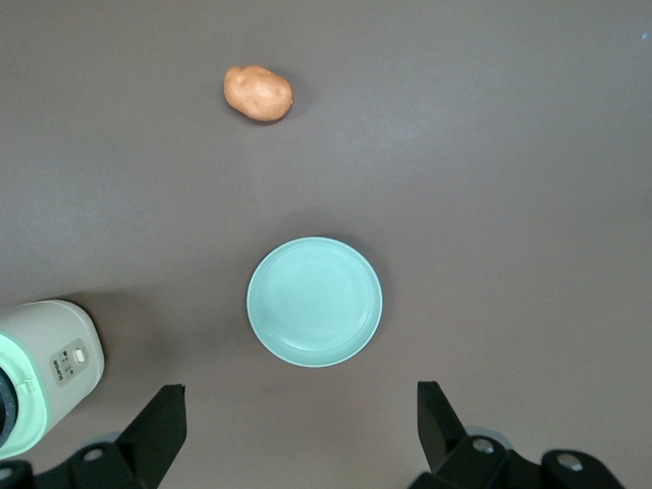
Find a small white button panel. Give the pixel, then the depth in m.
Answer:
[70, 363], 0.520 m

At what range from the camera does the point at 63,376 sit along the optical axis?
0.503 m

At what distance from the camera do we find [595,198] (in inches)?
23.00

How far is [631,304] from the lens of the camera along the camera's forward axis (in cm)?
61.2

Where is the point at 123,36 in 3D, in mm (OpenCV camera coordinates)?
(-288, -291, 541)

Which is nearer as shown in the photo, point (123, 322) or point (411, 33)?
point (411, 33)

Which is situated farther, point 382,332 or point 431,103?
point 382,332

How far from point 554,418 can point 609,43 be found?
57.9 cm

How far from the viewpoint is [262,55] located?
547 mm

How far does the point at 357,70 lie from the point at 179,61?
0.249m

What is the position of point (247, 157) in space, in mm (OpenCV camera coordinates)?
(-121, -127, 569)

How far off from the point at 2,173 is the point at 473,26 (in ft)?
2.325

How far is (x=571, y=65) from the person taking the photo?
553 mm

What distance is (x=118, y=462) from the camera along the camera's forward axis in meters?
0.095

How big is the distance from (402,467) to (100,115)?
28.51 inches

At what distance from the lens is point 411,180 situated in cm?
57.7

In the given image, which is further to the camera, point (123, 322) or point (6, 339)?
point (123, 322)

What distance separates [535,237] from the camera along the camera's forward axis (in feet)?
1.945
